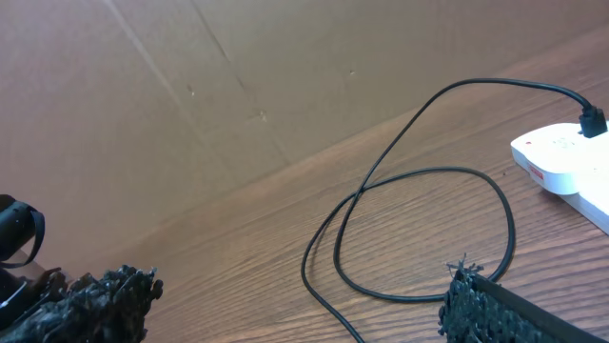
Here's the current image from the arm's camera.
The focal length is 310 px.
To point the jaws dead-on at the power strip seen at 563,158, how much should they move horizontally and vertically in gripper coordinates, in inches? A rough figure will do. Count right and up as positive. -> (+8, -1)
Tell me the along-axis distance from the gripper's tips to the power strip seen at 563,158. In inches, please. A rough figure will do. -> 6
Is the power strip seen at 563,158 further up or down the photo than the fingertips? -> up
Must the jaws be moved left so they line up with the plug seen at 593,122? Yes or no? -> no
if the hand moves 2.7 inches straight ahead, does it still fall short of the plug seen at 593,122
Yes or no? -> yes
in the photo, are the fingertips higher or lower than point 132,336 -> higher
